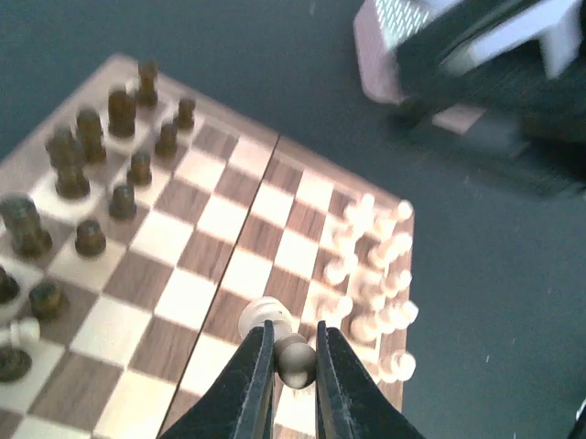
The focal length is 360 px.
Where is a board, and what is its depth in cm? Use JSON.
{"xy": [234, 221], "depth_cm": 25.0}
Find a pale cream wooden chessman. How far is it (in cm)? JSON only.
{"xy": [394, 247], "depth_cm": 26.3}
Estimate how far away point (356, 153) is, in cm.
38.0
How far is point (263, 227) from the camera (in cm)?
25.8
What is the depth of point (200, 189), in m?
0.25
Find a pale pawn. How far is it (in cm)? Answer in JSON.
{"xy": [339, 269], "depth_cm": 25.0}
